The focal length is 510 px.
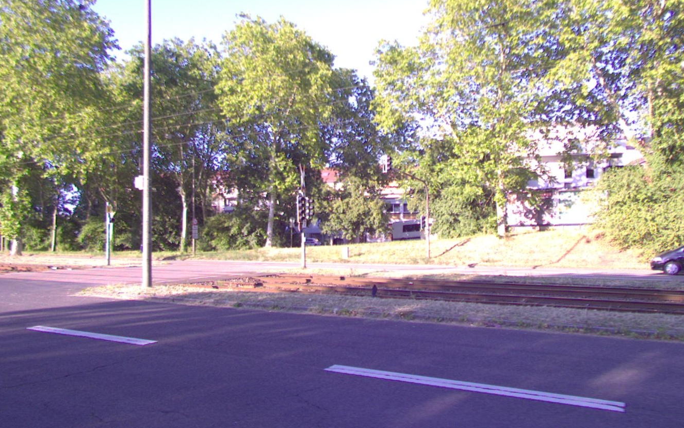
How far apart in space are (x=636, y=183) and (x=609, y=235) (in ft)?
11.2

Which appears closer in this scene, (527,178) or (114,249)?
(527,178)

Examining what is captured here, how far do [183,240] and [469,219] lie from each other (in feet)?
89.6

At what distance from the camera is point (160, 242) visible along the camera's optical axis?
197 ft

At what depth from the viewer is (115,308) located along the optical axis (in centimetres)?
1147

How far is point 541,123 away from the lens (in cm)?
3951

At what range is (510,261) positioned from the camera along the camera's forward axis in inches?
1267

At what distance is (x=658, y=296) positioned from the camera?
44.4 ft

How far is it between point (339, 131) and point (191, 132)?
53.4 ft

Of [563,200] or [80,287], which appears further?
[563,200]

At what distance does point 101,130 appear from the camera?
36.0 metres

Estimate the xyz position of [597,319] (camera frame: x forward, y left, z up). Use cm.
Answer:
(812, -419, -168)

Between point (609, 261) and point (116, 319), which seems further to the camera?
point (609, 261)

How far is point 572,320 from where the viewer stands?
8038 millimetres

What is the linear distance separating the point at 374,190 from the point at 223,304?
127ft

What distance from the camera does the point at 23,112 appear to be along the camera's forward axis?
37439 mm

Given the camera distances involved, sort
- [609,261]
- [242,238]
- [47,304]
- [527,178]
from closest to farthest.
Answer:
[47,304] < [609,261] < [527,178] < [242,238]

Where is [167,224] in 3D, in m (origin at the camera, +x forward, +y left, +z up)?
(60.48, 19.82, -1.15)

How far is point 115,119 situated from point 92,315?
36917 mm

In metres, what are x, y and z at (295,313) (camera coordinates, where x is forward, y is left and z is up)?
(10.28, 0.91, -1.91)

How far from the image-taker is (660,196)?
2785cm

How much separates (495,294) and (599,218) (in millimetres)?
27196

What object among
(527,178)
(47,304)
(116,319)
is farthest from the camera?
(527,178)
